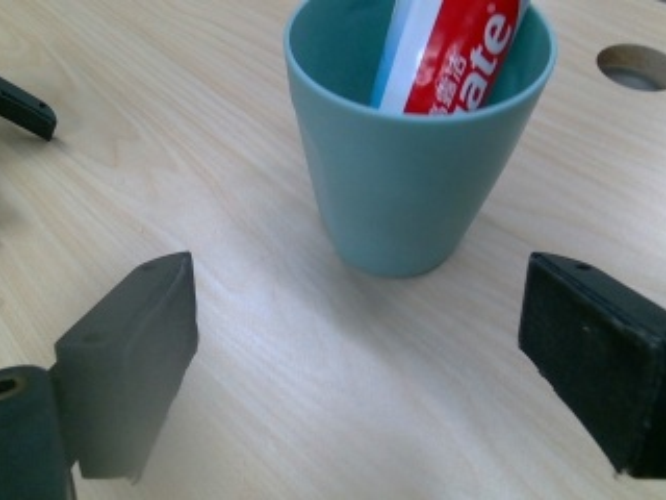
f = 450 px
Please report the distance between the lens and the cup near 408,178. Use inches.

5.7 inches

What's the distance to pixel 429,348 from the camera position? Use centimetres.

19.3 centimetres

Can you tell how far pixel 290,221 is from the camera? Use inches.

9.1 inches

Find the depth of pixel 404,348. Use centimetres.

19.3 centimetres

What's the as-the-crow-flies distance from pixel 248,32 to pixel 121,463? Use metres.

0.326 metres

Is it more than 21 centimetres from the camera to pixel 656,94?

yep

